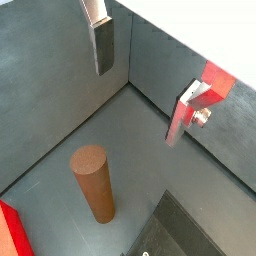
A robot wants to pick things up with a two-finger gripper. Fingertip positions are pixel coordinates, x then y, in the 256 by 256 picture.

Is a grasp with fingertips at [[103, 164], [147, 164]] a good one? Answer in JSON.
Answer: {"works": false, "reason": "finger_hits_object"}

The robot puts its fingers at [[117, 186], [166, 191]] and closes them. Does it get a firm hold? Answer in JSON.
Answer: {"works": false, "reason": "misses"}

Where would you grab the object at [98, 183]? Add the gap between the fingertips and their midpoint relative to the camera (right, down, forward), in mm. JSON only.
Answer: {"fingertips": [[91, 217], [98, 144]], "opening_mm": 64, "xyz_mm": [-32, 39, 171]}

